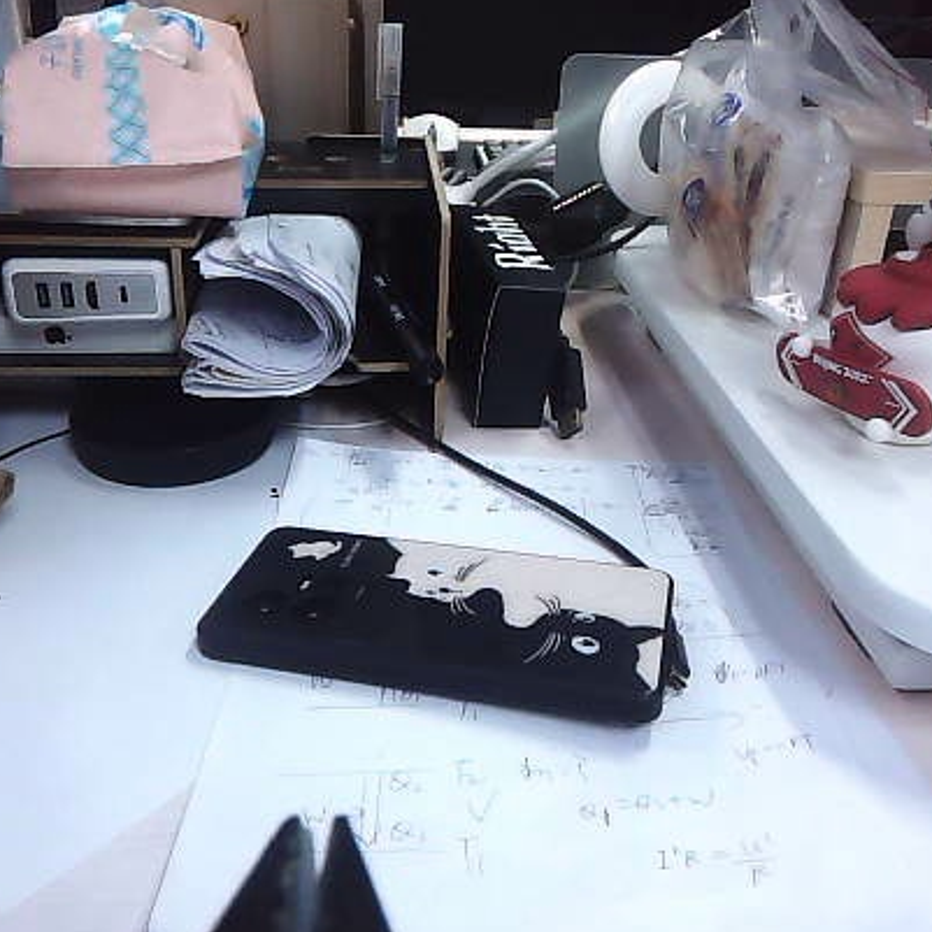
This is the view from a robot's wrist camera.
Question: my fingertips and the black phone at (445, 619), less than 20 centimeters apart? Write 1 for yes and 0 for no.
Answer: 0

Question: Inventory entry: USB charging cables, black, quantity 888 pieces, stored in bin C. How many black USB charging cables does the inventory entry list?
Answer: The entry lists 888 pieces.

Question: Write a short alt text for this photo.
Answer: A phone in a black and white cat-patterned case lies on handwritten notes on a cluttered desk, with dark gripper tips in the foreground.

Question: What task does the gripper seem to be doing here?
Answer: Possibly reaching for the phone or its cable

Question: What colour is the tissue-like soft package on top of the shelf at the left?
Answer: The package is mostly pink, with some blue markings.

